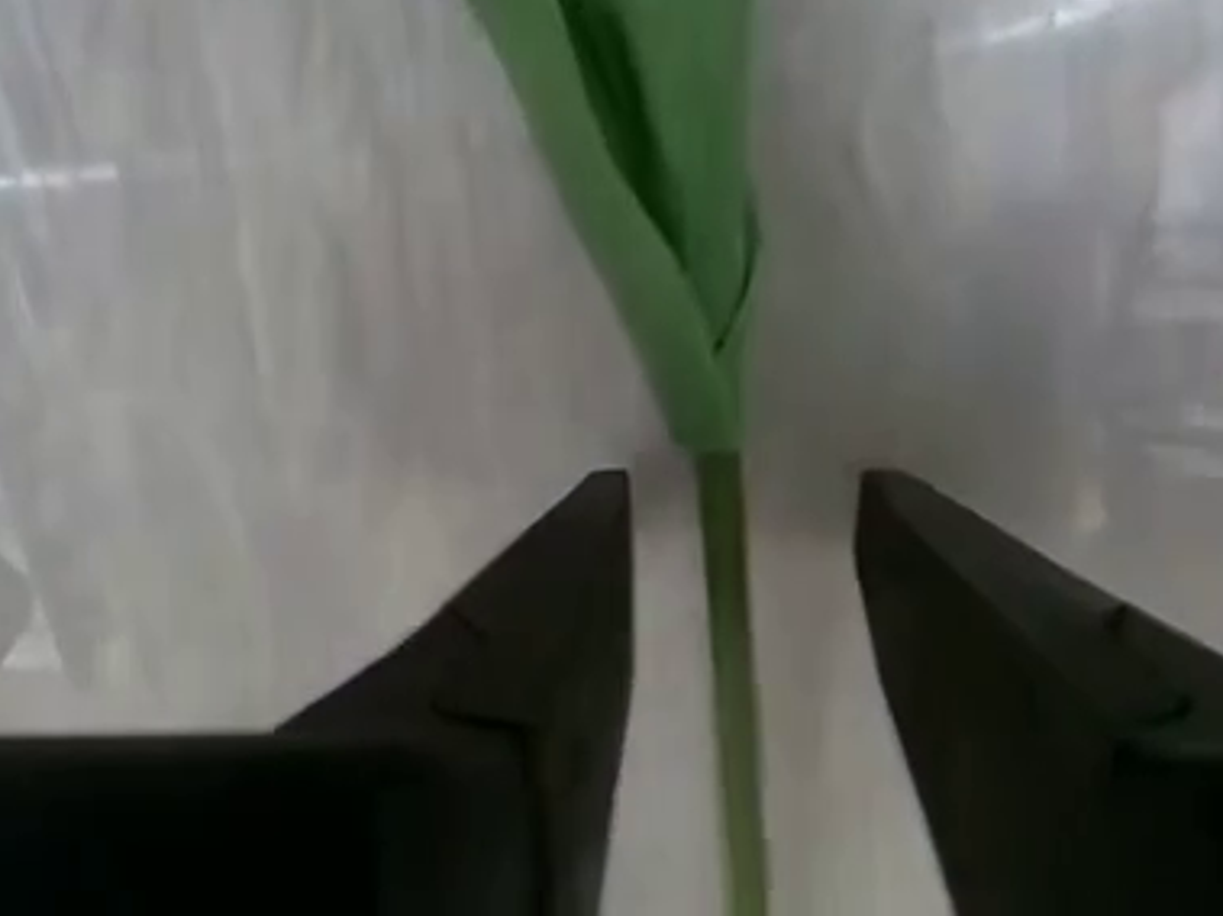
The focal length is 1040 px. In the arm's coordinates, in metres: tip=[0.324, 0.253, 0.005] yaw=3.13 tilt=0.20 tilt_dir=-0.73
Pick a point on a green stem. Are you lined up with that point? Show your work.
Green stem: at (717, 466)
Going straight down, the gripper lands at: (750, 507)
Gap right in the picture ≈ -0.003 m
Gap up in the picture ≈ 0.005 m
Picture right, in the arm's axes = (cos(yaw), sin(yaw)) = (cos(3.13), sin(3.13)) = (-1.000, 0.012)
Picture up, in the arm's axes = (-sin(yaw), cos(yaw)) = (-0.012, -1.000)
Move = gap right × picture right + gap up × picture up = -0.003 × (-1.000, 0.012) + 0.005 × (-0.012, -1.000) = (0.003, -0.005) m
Target = tip + move = (0.324, 0.253) + (0.003, -0.005) = (0.327, 0.248) m
Distance to move = √(0.003² + (-0.005)²) = 0.006 m
Lined up (within 0.02 m)? 0.006 < 0.02, so yes
